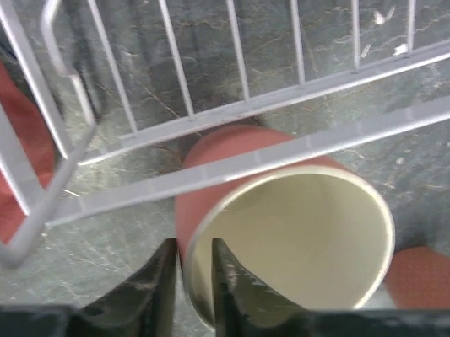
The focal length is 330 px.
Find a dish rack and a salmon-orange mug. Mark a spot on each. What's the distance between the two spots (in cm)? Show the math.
Dish rack: at (44, 206), depth ≈ 9.0 cm
Salmon-orange mug: at (306, 225), depth ≈ 18.0 cm
Gap in the image plane ≈ 10.2 cm
Depth gap = 18.0 − 9.0 = 9.0 cm
Total distance = √(gap in the image plane² + depth gap²) = √(10.2² + 9.0²) = 13.6 cm
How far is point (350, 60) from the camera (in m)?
0.193
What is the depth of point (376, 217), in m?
0.124
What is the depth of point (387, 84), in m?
0.202
